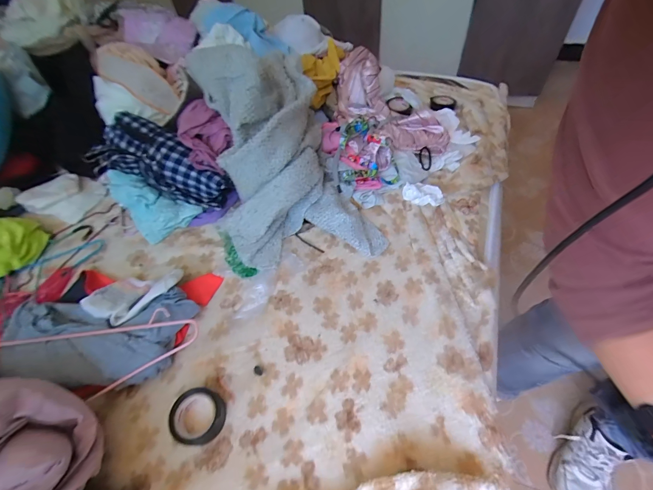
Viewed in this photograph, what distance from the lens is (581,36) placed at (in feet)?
4.68

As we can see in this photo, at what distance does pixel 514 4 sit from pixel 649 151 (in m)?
1.62

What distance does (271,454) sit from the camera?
424 millimetres

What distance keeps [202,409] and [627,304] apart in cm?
48.5

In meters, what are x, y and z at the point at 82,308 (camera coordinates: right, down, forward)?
(-0.385, 0.099, 0.517)

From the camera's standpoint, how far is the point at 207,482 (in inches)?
16.06

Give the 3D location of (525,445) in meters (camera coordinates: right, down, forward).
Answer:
(0.490, 0.492, 0.806)

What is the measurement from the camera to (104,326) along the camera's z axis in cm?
50.0

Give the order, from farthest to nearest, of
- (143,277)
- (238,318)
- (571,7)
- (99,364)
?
(571,7) > (143,277) > (238,318) > (99,364)

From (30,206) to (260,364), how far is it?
0.61 m

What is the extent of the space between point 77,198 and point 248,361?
539mm

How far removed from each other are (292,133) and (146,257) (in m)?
0.36

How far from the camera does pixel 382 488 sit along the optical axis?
367 millimetres

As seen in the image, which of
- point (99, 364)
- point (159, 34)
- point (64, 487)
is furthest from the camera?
point (159, 34)

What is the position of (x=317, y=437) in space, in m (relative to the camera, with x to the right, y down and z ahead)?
(-0.011, 0.252, 0.429)

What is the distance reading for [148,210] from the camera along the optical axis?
65.0cm

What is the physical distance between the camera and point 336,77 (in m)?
0.77

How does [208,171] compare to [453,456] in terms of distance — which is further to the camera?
[208,171]

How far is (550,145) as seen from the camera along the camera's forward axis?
155.3cm

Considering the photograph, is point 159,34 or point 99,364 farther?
point 159,34

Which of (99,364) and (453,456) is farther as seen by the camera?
(99,364)

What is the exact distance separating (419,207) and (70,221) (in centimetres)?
72.5

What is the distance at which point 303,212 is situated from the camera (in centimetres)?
60.6
